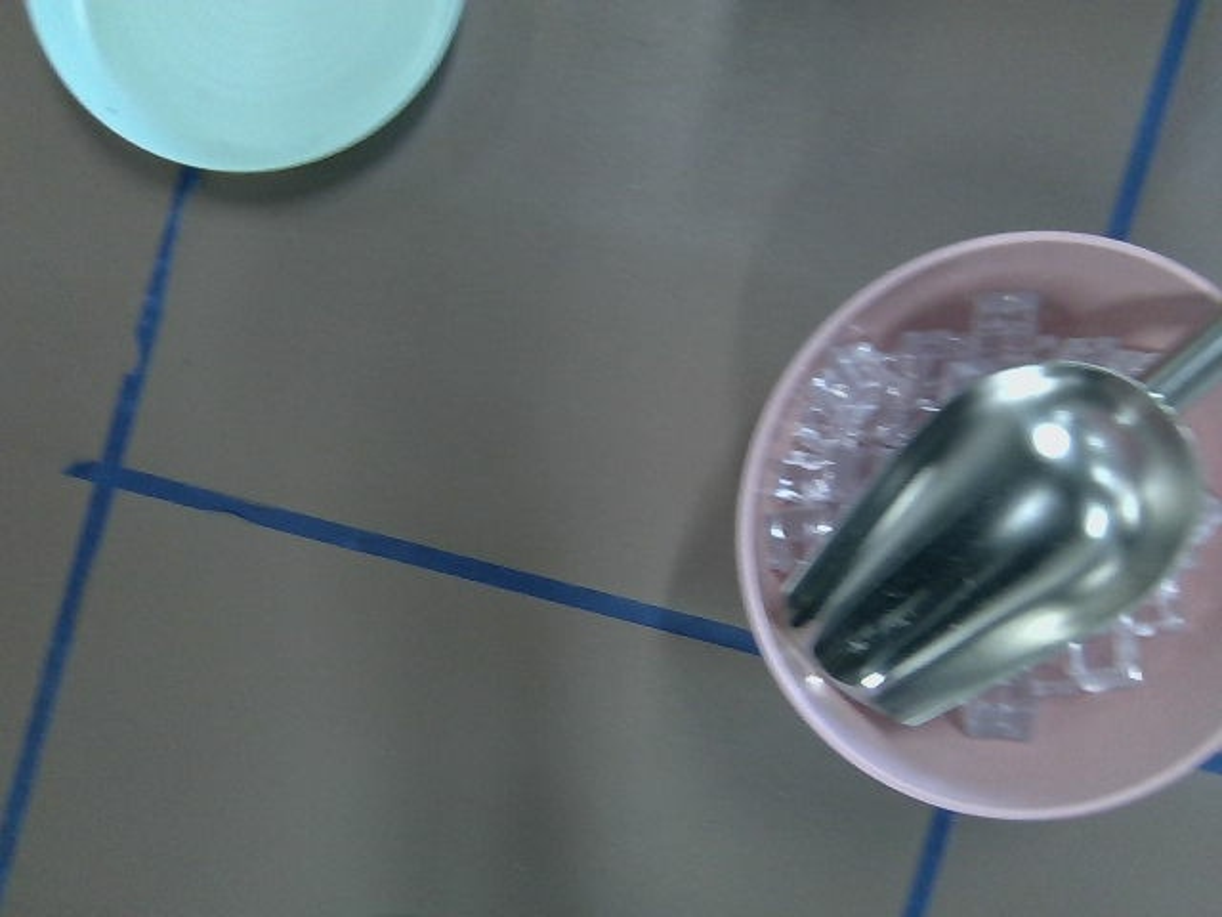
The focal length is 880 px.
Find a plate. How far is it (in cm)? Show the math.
Location: (218, 85)
Edges: (65, 85), (422, 85)
Size in the image = 422 - 65 = 357 px
Physical size ≈ 15.3 cm
Distance = focal length · physical size / size in the image = 880 · 15.3 / 357 = 37.7 cm
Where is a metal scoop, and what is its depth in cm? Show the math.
Location: (1028, 516)
Edges: (813, 625), (1184, 428)
Size in the image = √((1184 - 813)² + (625 - 428)²) = 420 px
Physical size ≈ 14.0 cm
Distance = focal length · physical size / size in the image = 880 · 14.0 / 420 = 29.3 cm
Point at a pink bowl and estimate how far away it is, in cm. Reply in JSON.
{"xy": [1110, 749], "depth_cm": 32.3}
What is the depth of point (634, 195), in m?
0.388
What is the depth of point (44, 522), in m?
0.390
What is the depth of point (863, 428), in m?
0.357
